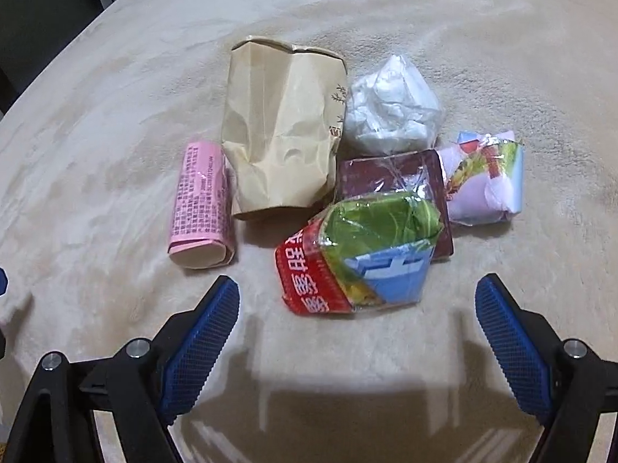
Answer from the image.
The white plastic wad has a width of 2.1 inches.
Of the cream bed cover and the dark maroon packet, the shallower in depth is the dark maroon packet.
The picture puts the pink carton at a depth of 5.9 inches.
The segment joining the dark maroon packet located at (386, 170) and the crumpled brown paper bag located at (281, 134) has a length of 2.1 inches.
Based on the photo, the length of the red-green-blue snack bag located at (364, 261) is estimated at 2.6 inches.
